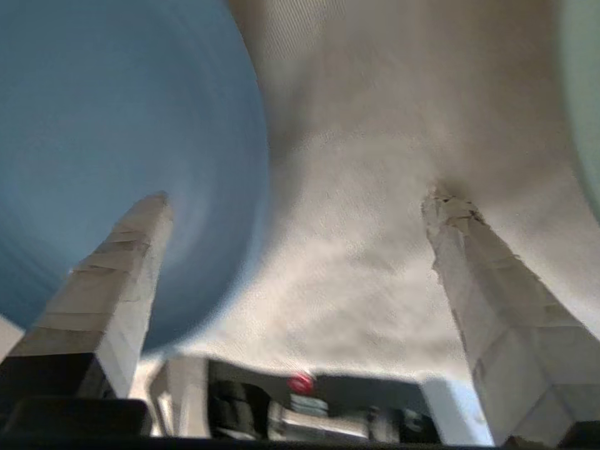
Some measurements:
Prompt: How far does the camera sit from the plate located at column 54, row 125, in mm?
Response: Close to 172 mm.

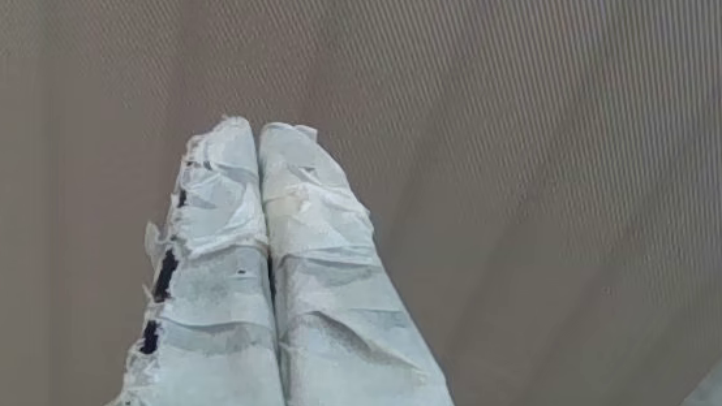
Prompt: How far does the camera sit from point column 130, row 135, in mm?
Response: Close to 271 mm.

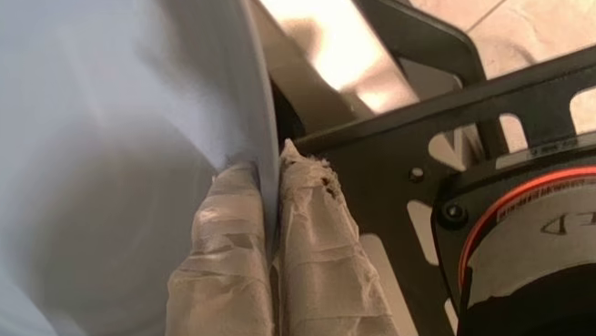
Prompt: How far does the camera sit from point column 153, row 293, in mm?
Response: Close to 187 mm.

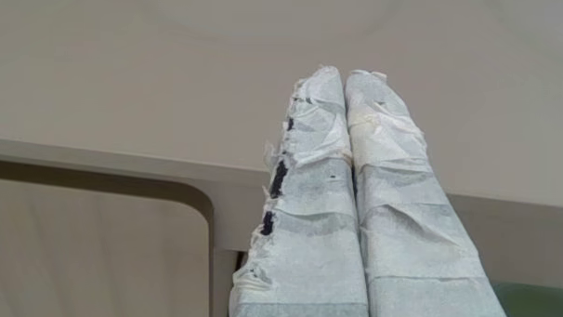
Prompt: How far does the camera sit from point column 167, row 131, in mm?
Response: Close to 344 mm.

